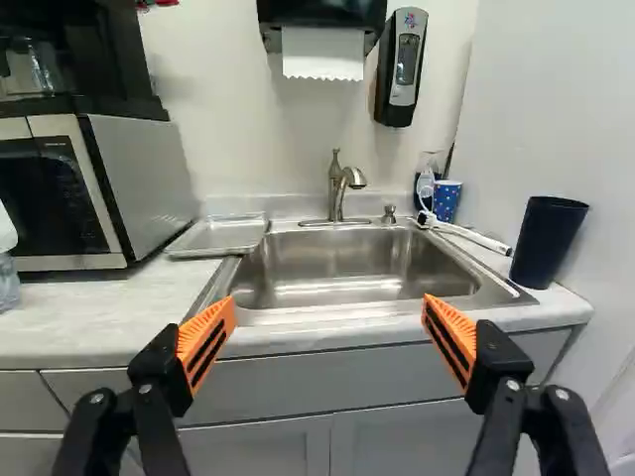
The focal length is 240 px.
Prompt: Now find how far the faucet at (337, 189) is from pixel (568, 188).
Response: In the real scene, pixel (568, 188) and the faucet at (337, 189) are separated by 54.7 centimeters, point to point.

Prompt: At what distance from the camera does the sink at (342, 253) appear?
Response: The camera's distance to the sink at (342, 253) comes out to 82.0 centimeters.

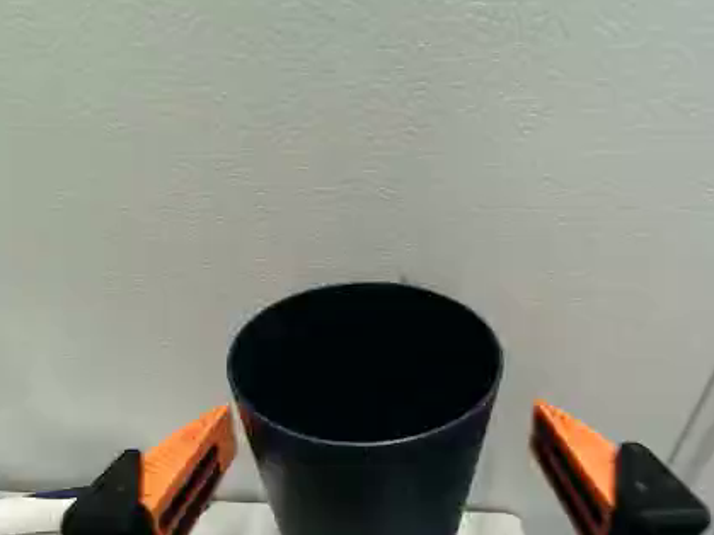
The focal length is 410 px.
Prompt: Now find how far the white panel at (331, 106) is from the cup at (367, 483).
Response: In the real scene, the cup at (367, 483) and the white panel at (331, 106) are separated by 12.9 centimeters, point to point.

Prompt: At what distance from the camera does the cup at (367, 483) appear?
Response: The camera's distance to the cup at (367, 483) comes out to 10.0 centimeters.

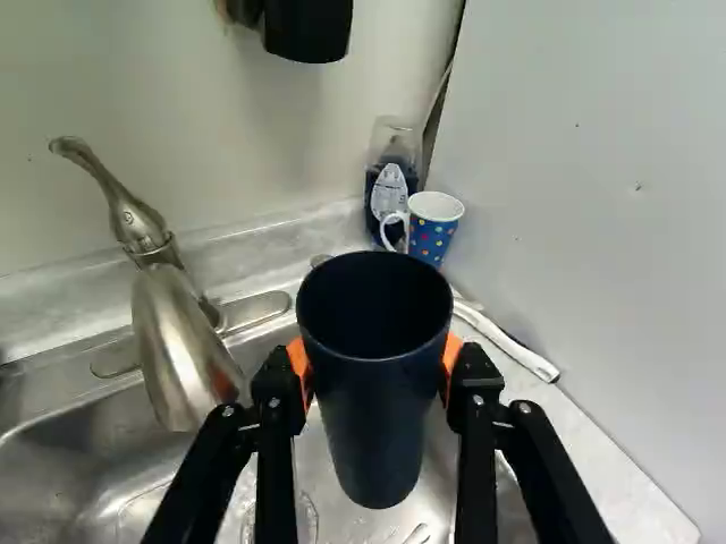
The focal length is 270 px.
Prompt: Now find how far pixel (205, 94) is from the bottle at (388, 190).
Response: In the real scene, the bottle at (388, 190) and pixel (205, 94) are separated by 26.7 centimeters, point to point.

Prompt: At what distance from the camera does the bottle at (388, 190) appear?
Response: The camera's distance to the bottle at (388, 190) comes out to 44.7 centimeters.

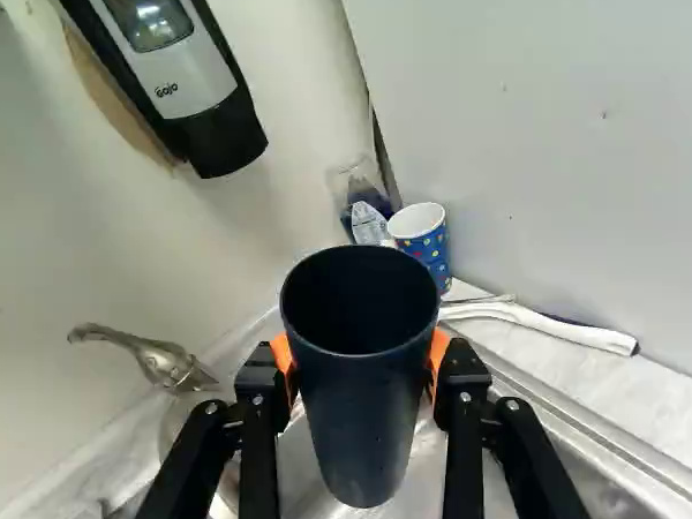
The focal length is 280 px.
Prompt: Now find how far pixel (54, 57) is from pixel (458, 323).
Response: In the real scene, pixel (458, 323) and pixel (54, 57) are separated by 55.9 centimeters, point to point.

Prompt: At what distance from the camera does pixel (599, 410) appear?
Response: The camera's distance to pixel (599, 410) comes out to 26.2 centimeters.

